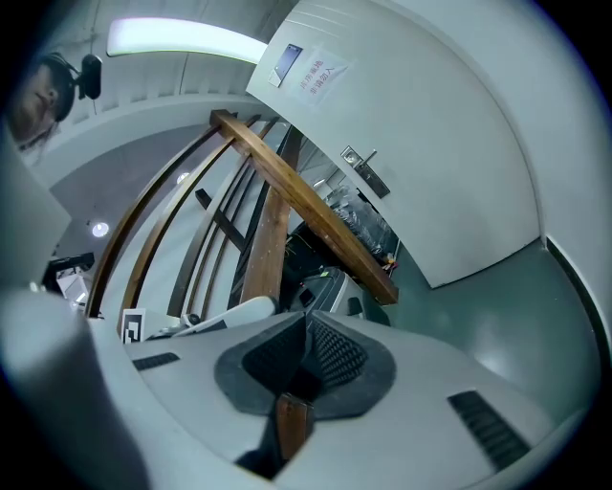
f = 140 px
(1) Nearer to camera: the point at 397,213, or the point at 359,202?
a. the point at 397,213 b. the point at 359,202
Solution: a.
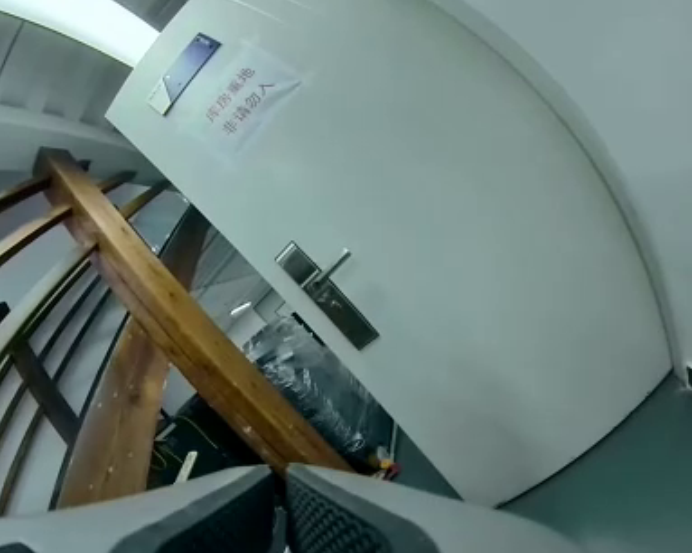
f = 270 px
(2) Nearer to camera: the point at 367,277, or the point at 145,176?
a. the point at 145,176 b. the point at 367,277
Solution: b.
